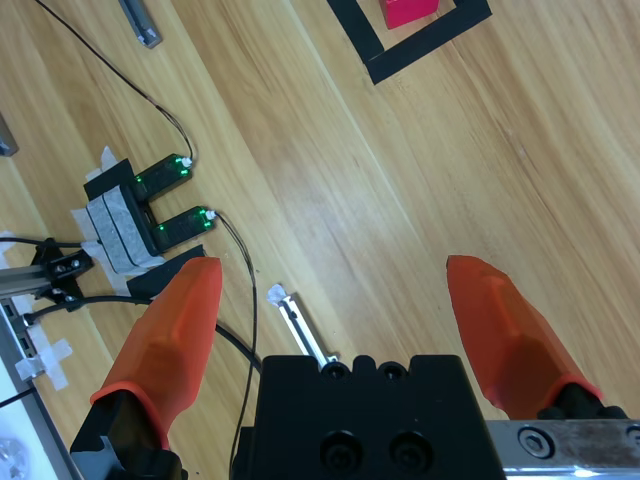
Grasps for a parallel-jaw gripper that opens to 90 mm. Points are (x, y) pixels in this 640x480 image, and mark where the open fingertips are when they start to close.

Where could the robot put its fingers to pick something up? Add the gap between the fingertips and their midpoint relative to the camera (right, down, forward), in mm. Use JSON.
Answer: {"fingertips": [[134, 169], [178, 254]], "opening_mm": 90, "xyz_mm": [-151, -34, 360]}

